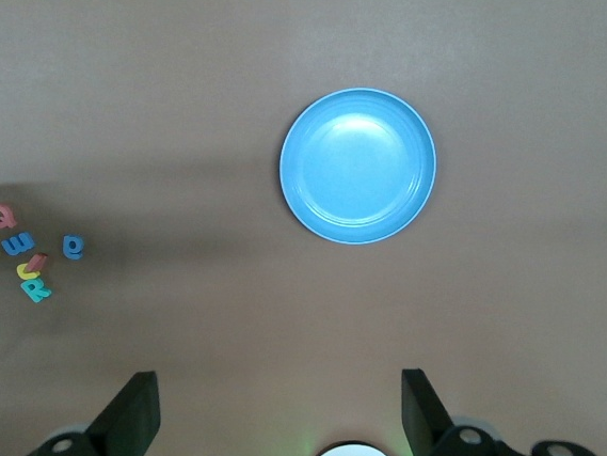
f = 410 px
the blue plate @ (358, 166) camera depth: 0.538 m
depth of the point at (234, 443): 0.671 m
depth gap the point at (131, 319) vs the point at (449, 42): 0.105 m
